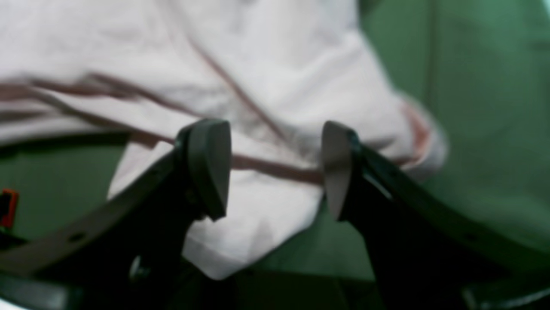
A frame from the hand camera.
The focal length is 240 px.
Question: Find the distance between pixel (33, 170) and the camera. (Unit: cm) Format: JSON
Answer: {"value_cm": 20.6}

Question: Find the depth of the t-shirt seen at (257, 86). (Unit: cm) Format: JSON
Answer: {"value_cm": 20.8}

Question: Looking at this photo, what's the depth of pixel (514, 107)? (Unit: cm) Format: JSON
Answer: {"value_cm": 21.2}

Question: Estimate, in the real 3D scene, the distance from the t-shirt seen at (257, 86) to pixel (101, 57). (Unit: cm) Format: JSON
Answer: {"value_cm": 15.4}

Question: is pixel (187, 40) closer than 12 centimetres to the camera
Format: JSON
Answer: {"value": false}

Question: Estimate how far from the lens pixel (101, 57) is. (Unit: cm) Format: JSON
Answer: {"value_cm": 22.2}

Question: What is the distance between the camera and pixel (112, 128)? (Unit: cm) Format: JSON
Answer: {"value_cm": 21.4}

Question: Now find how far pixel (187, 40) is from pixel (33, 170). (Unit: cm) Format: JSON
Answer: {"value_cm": 18.2}

